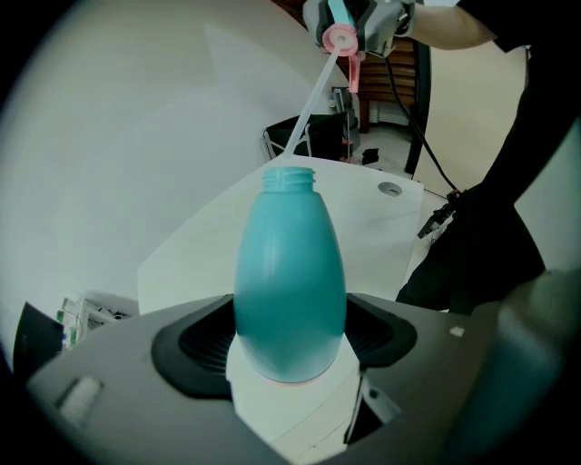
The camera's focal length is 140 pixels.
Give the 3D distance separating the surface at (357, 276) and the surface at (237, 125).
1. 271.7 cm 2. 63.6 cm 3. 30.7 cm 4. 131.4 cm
4.

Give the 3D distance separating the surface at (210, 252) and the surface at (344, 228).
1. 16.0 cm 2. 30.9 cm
2.

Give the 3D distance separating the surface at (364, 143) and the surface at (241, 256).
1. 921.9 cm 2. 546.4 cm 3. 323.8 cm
3.

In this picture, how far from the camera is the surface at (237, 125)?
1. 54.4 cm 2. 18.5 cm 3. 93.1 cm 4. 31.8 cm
3.

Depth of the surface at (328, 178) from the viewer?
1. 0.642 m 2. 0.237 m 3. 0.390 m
3.

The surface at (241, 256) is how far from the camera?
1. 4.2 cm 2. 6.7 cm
2.

